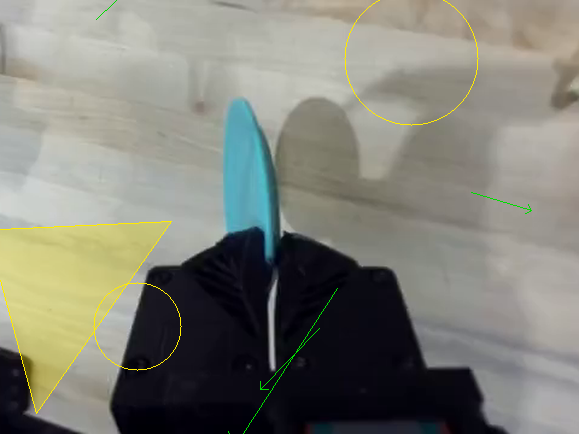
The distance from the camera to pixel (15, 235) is 44 centimeters.
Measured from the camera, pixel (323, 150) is 37 centimeters away.
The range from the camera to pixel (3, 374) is 46 centimeters.
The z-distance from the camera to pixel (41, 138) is 41 centimeters.
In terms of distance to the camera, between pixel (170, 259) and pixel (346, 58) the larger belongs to pixel (170, 259).
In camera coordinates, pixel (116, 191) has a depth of 41 centimeters.
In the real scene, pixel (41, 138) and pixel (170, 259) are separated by 17 centimeters, point to point.
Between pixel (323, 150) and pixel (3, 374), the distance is 41 centimeters.
